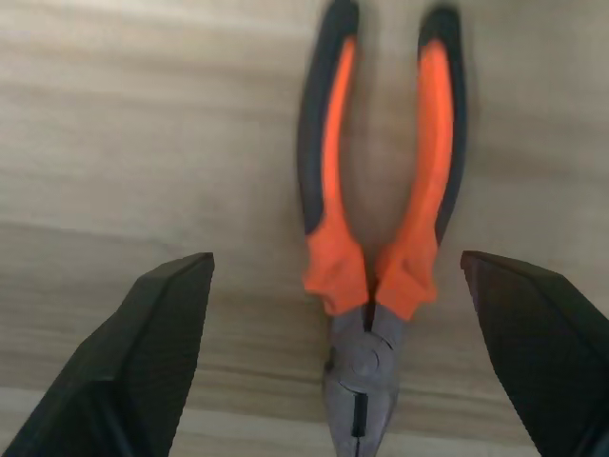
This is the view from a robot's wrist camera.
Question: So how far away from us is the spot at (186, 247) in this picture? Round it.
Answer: Somewhere near 13 cm.

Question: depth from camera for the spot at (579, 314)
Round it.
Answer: It's about 6 cm away.

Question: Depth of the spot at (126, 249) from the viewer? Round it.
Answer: Somewhere near 13 cm.

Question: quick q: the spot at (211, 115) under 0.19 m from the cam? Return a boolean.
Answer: True

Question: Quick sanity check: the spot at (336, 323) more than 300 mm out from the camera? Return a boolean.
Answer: False

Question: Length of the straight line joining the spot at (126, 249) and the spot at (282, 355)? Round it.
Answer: Looks like 7 cm.

